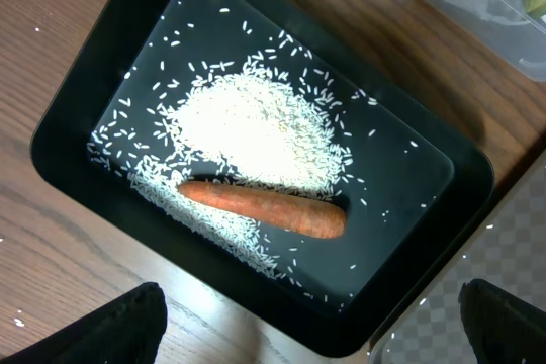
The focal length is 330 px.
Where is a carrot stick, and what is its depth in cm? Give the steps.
Location: (311, 217)
Edges: (181, 185), (344, 226)
Span in the image = √((344 − 181)² + (226 − 185)²) = 168 px
Actual span ≈ 12.8 cm
Distance = focal length × actual span ÷ span in the image = 330 × 12.8 ÷ 168 = 25.1 cm
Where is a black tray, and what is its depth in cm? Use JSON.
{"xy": [435, 175], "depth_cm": 25.8}
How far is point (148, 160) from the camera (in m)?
0.253
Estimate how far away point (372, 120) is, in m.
0.249
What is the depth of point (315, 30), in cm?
21.7
